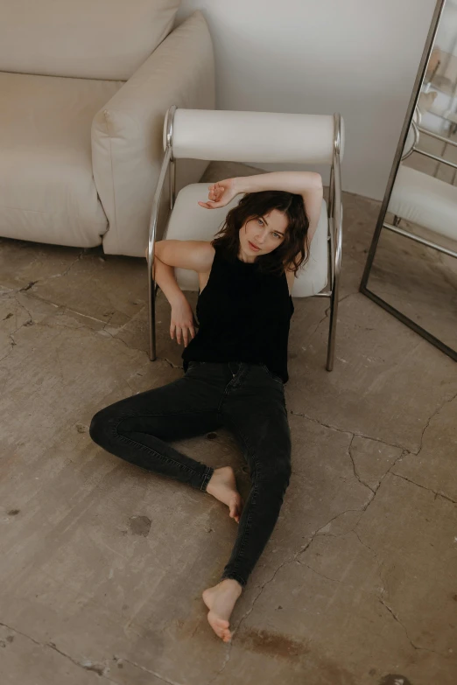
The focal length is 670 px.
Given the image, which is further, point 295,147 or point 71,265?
point 71,265

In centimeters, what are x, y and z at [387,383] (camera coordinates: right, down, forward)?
(50, 13, 211)

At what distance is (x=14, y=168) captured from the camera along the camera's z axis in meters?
2.20

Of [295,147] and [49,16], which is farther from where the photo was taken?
[49,16]

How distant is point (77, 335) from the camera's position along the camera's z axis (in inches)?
86.4

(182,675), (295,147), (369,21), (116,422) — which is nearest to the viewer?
(182,675)

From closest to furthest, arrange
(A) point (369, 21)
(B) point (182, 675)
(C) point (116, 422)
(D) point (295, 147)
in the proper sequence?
1. (B) point (182, 675)
2. (C) point (116, 422)
3. (D) point (295, 147)
4. (A) point (369, 21)

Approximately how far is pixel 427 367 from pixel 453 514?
1.82 ft

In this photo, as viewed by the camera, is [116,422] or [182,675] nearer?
[182,675]

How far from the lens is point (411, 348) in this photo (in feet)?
7.34

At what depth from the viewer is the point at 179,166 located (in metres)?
2.44

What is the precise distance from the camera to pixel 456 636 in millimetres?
1530

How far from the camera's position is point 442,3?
187 centimetres

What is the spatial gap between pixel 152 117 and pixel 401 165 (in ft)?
2.64

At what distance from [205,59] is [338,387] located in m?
1.34

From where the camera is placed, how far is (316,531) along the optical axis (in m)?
1.71

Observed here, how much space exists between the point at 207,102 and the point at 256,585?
1824 mm

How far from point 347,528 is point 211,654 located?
0.47 metres

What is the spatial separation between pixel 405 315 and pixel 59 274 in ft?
4.08

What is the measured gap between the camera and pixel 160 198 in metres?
2.12

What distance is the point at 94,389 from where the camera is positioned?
79.8 inches

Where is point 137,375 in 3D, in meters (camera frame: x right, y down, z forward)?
(-0.28, 0.10, 2.08)

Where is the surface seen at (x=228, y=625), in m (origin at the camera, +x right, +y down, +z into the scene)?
(0.00, 0.62, 1.46)
